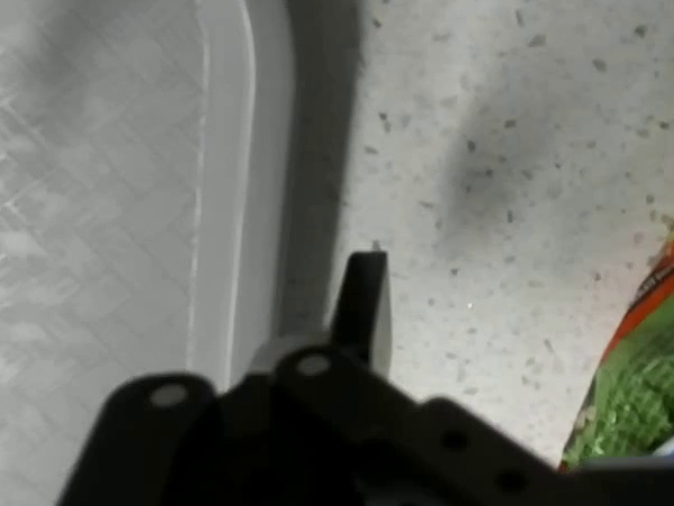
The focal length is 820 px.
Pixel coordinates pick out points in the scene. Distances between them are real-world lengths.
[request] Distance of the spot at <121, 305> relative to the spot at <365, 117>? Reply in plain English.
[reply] Around 7.1 centimetres, point to point.
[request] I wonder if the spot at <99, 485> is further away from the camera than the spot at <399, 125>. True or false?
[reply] false
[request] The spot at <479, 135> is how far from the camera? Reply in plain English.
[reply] Estimated at 17.2 centimetres.
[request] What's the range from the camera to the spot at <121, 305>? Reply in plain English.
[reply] 19.6 centimetres or so.
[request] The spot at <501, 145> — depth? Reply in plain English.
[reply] 17.2 centimetres from the camera.
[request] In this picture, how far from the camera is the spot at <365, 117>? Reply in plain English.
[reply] Looks like 17.4 centimetres.
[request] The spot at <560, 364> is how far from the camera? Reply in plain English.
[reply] That's 19.2 centimetres.
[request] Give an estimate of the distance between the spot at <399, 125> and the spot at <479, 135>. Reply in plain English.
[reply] About 1.7 centimetres, straight-line.
